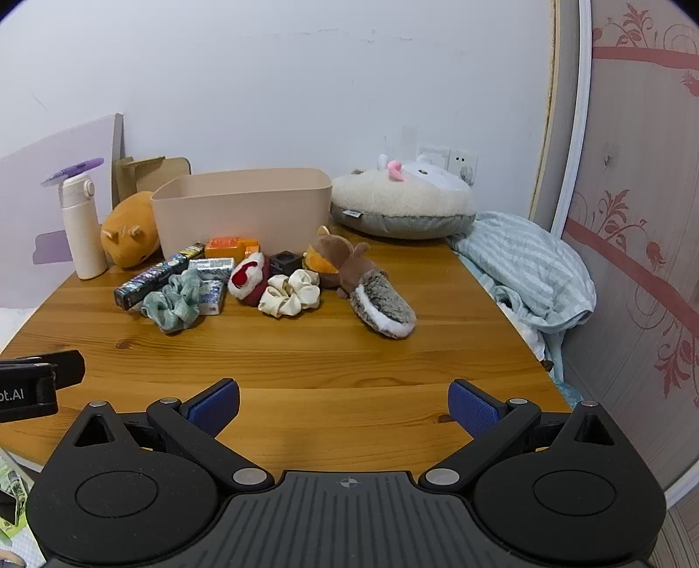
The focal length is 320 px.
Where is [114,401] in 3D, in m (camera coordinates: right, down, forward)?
(-0.224, 0.092, 0.245)

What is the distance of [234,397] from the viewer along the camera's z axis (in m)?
0.119

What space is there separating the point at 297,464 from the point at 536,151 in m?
1.000

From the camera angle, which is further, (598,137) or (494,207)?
(494,207)

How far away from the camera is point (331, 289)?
44.4 cm

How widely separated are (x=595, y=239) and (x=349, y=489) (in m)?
0.872

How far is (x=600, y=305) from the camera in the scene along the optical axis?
62.5cm

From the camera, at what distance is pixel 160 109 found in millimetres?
617

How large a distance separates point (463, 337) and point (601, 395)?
1.852ft

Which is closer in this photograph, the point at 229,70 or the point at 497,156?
the point at 229,70

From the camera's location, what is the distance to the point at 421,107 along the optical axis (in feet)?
2.321

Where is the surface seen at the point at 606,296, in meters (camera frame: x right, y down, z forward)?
(0.623, -0.022, 0.606)

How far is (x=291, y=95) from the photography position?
66.2 centimetres

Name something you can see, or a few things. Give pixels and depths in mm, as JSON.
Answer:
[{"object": "red-and-white plush", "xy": [248, 275], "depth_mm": 366}, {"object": "brown squirrel plush", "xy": [367, 284], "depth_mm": 372}, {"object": "white flask", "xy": [83, 231], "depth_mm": 386}, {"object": "dark long box", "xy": [157, 272], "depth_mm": 370}, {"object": "orange bottle", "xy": [231, 246], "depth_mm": 433}, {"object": "cream scrunchie", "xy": [290, 292], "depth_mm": 398}]

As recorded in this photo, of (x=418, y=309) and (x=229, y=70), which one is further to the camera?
(x=229, y=70)

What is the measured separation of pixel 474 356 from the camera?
1.128 feet

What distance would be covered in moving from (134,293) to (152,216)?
17.7 cm

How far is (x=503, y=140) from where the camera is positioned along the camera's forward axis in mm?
760
